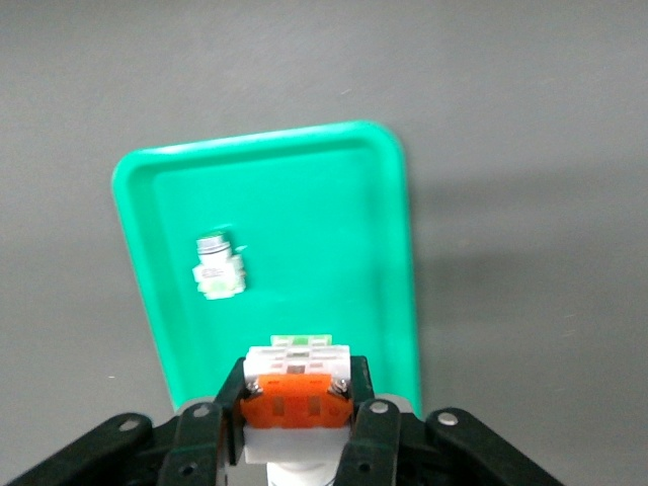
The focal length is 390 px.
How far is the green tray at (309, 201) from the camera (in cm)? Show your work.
Real size ≈ 26.4 cm
Edge pixels: (139, 282), (411, 263)
Size in pixels = √((411 - 139)² + (282 - 263)²) = 273 px
Depth = focal length × real size / size in pixels = 390 × 26.4 / 273 = 37.7 cm
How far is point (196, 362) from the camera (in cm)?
43.6
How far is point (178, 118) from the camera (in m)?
0.363
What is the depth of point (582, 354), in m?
0.398
